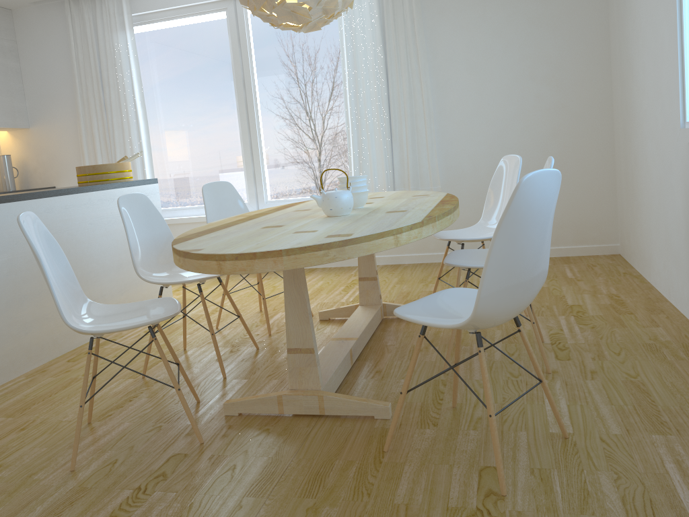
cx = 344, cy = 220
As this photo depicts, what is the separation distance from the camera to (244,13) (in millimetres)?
5324

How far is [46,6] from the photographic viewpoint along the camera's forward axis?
5.73 meters

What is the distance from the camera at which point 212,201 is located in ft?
12.3

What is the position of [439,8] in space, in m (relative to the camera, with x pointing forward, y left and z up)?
(4.83, -0.77, 1.72)

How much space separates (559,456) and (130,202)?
2.27 meters

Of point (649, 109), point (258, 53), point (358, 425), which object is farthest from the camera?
point (258, 53)

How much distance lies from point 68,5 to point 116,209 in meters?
2.72

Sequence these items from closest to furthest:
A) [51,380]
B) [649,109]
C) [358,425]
[358,425], [51,380], [649,109]

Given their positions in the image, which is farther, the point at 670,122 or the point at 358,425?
the point at 670,122

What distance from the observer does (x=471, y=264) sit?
8.74ft

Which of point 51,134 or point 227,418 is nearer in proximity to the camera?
point 227,418

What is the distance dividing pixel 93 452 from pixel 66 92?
14.9ft

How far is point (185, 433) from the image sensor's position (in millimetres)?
2267

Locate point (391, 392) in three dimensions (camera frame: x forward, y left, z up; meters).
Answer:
(2.47, -0.19, -0.71)

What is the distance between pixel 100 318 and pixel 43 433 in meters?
0.55

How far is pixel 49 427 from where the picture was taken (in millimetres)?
2450

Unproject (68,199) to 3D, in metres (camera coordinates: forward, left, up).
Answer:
(3.59, 1.66, 0.13)

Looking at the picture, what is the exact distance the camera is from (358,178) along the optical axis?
9.41ft

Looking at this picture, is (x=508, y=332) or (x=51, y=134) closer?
(x=508, y=332)

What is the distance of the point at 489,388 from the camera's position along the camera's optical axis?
174 cm

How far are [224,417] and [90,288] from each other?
5.81 feet

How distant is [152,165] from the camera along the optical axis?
18.5 ft

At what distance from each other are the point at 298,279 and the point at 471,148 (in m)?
3.02
